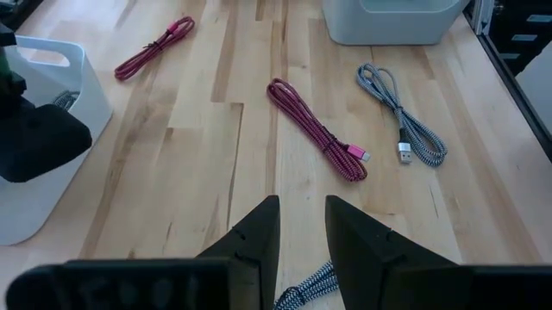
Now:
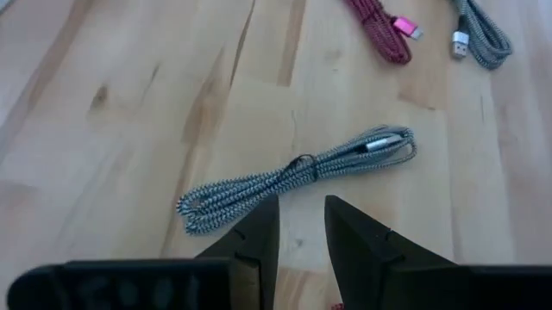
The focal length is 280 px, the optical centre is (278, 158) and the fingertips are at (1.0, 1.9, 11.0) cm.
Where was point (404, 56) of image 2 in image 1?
[362, 174]
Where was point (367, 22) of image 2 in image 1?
[327, 152]
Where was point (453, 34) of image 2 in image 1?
[398, 145]
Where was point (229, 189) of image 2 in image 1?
out of view
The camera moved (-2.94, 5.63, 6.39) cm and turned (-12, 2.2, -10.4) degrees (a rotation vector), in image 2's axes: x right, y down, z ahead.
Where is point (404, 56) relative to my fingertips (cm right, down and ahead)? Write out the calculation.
Same point in image 1: (362, 174)
Lens distortion: small
Corrected for the turn = (362, 174) rotated by (12, -2.2, 10.4) degrees = (352, 129)
Parallax in y = 129 - 56 = 73 px
Pixels from centre = 129 - 158 = -29 px
Depth = (focal length · move down - pixels from centre · move ahead) / parallax = (280 · 5.63 - (-29) · 6.39) / 73 = (1576.4 - (-185.31)) / 73 = 1761.71 / 73 = 24.1 cm
Right of the camera ≈ 11.0 cm
Down from the camera ≈ -8.8 cm
Offset = (right, down, depth) - fingertips = (11.0, -8.8, 24.1) - (1.0, 1.9, 11.0) = (10.0, -10.7, 13.1) cm
Between the fingers? no
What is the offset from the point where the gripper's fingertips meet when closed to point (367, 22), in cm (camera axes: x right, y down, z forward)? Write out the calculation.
Same point in image 1: (327, 152)
Lens distortion: small
Corrected for the turn = (327, 152) rotated by (12, -2.2, 10.4) degrees = (323, 101)
Parallax in y = 101 - 22 = 79 px
Pixels from centre = 101 - 158 = -57 px
Depth = (focal length · move down - pixels from centre · move ahead) / parallax = (280 · 5.63 - (-57) · 6.39) / 79 = (1576.4 - (-364.23)) / 79 = 1940.63 / 79 = 24.6 cm
Right of the camera = (x - centre x) · depth / focal length = (367 - 278) · 24.6 / 280 = 7.8 cm
Down from the camera = (y - centre y) · depth / focal length = (22 - 158) · 24.6 / 280 = -11.9 cm
Offset = (right, down, depth) - fingertips = (7.8, -11.9, 24.6) - (1.0, 1.9, 11.0) = (6.8, -13.8, 13.6) cm
Between the fingers? no
